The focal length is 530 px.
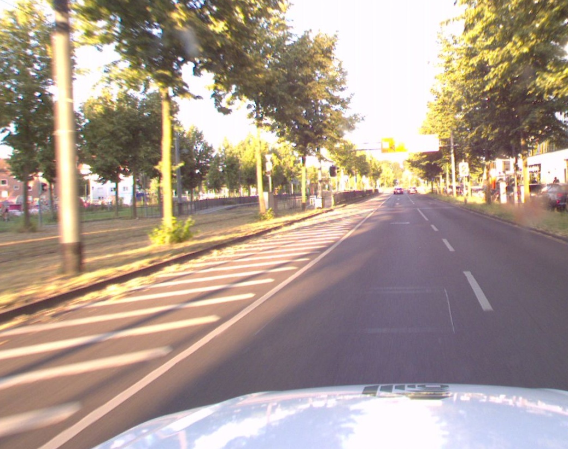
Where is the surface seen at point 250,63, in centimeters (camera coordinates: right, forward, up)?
(-87, 1549, 458)

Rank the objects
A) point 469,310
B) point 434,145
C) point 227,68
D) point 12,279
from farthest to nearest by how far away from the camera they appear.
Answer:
point 434,145 → point 227,68 → point 12,279 → point 469,310

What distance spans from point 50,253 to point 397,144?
4626 centimetres

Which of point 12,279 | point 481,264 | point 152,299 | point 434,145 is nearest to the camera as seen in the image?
point 152,299

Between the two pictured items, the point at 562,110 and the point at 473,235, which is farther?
the point at 562,110

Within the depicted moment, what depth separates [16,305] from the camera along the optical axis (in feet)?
25.1

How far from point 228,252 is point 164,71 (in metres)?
4.43

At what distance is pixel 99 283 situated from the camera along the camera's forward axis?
9.34 metres

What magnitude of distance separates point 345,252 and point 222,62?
23.3 feet

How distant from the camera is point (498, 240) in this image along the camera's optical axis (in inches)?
521

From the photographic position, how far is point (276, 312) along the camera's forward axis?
6.71m

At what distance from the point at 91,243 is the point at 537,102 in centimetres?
1769

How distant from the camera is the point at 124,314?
728cm

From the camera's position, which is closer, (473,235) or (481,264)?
(481,264)

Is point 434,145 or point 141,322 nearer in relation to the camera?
point 141,322

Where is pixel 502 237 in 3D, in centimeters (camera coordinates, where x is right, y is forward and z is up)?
(615, 1410, -38)

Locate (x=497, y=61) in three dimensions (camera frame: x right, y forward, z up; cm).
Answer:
(553, 1267, 417)

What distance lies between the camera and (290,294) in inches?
306

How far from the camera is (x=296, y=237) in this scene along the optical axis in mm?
17170

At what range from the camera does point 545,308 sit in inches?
238

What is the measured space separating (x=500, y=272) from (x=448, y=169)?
183ft

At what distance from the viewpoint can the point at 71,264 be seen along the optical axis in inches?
487

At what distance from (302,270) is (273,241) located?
20.2 feet
